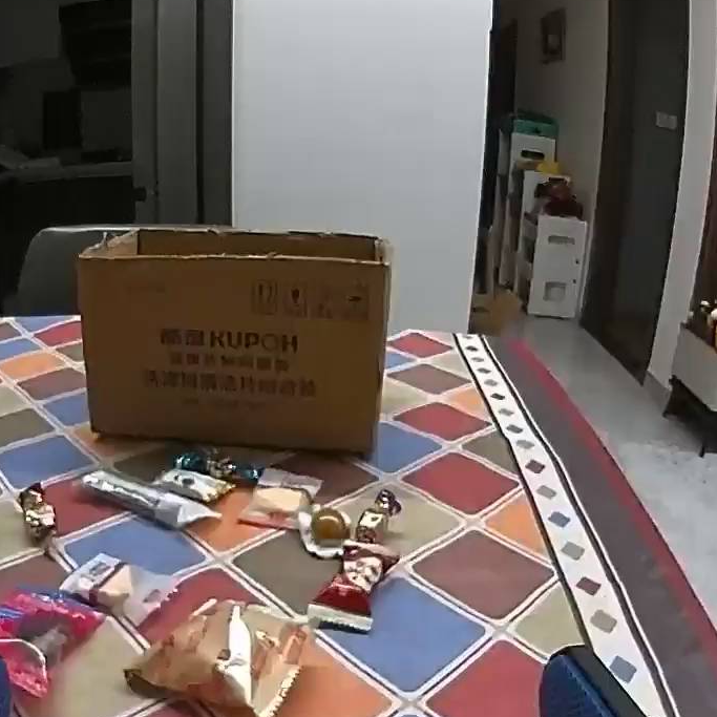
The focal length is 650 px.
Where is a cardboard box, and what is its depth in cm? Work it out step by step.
Location: (215, 336)
Opposite edges: (83, 329), (384, 345)
Size in pixels = √((384 − 83)² + (345 − 329)²) = 301 px
Physical size ≈ 22.6 cm
Depth = focal length × physical size ÷ size in pixels = 650 × 22.6 ÷ 301 = 48.8 cm
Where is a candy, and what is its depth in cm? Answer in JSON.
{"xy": [344, 602], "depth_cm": 33.9}
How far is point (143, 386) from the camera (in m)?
0.493
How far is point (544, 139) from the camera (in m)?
3.534
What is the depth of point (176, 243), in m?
0.578
